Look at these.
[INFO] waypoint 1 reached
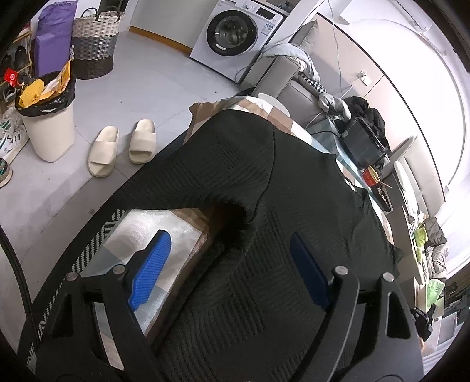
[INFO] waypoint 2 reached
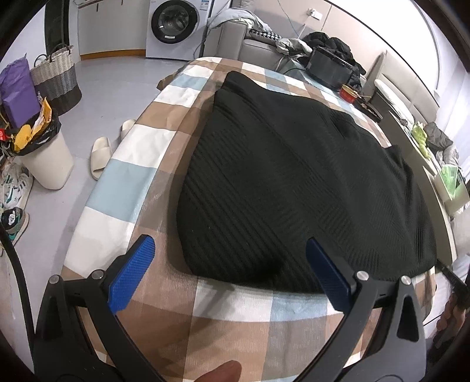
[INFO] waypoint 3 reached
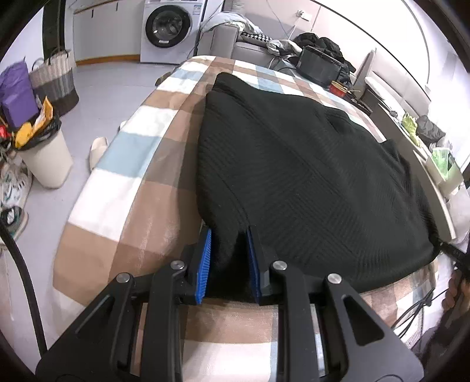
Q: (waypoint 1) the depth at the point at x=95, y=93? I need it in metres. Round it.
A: roughly 0.90 m
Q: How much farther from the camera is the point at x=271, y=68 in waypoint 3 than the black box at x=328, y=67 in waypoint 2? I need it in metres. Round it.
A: 0.51 m
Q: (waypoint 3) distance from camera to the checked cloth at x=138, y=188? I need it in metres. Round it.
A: roughly 0.18 m
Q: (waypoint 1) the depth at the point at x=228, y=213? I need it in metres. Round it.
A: roughly 0.21 m
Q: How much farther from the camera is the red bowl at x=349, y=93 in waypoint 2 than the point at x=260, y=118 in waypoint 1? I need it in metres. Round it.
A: 0.50 m
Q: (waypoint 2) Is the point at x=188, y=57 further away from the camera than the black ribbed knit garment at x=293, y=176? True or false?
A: true
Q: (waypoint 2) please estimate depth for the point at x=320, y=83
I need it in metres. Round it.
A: roughly 0.94 m
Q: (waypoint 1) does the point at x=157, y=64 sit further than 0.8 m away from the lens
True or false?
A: true
